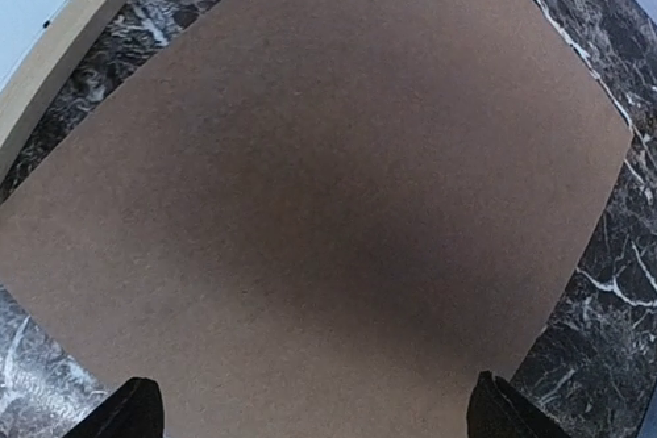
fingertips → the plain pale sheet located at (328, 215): 15.8cm
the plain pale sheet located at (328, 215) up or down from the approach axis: down
